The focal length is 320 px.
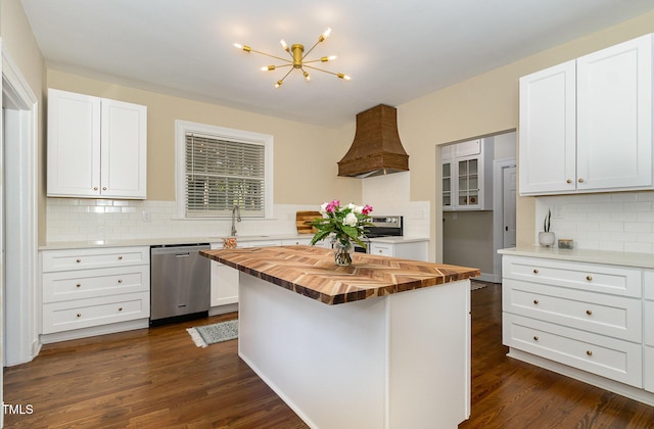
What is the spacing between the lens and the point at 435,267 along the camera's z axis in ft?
5.60

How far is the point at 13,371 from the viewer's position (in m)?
2.40

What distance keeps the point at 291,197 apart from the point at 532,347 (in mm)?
3586

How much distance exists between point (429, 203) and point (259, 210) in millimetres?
2425

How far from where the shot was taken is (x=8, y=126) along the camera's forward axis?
8.16ft

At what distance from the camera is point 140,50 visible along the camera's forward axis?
2910mm

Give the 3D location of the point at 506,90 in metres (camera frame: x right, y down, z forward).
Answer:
(1.84, -1.27, 3.24)

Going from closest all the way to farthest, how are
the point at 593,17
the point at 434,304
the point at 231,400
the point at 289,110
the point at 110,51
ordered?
1. the point at 434,304
2. the point at 231,400
3. the point at 593,17
4. the point at 110,51
5. the point at 289,110

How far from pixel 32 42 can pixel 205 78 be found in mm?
1403

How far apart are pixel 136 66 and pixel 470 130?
3629 millimetres

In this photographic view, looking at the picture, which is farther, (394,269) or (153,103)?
(153,103)

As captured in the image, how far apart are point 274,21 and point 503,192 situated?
15.1 feet

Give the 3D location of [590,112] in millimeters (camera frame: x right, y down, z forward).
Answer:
(1967, -760, 2365)

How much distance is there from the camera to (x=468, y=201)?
18.1 ft

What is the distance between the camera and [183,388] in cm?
219

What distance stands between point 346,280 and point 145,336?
8.88 ft

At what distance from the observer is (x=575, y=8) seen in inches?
92.2

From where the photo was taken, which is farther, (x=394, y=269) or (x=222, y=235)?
(x=222, y=235)

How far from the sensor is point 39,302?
2.80 metres

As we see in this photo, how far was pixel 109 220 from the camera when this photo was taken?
357cm

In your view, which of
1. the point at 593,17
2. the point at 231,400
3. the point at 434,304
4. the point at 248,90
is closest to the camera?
the point at 434,304

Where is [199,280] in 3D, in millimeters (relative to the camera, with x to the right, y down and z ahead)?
(-1433, 742, 3564)
